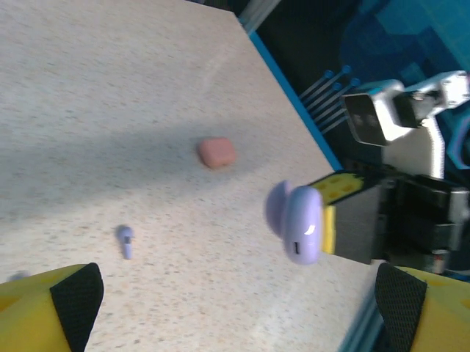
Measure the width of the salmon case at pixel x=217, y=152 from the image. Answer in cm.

Approximately 5.7 cm.

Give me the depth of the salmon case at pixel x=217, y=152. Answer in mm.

423 mm.

